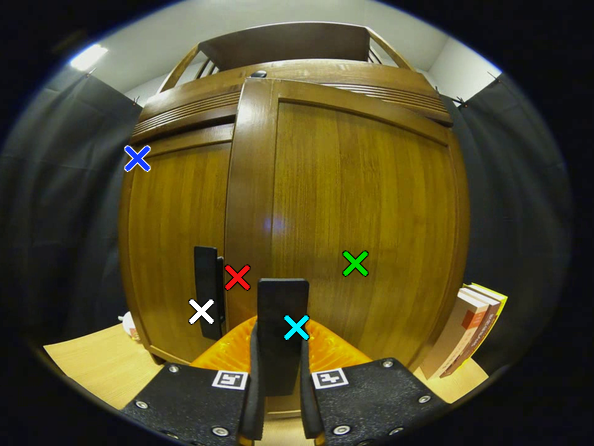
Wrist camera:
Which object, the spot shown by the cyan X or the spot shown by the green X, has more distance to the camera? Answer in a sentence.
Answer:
Out of the spot shown by the cyan X and the spot shown by the green X, the one further from the camera is the spot shown by the green X.
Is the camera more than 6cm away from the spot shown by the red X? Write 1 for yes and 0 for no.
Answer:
1
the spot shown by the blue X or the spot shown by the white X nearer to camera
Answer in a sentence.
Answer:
For the spot shown by the blue X versus the spot shown by the white X, closer to the camera is the spot shown by the white X.
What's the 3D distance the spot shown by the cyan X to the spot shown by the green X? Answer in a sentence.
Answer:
The spot shown by the green X lies at a distance from the spot shown by the cyan X of about 8.7cm.
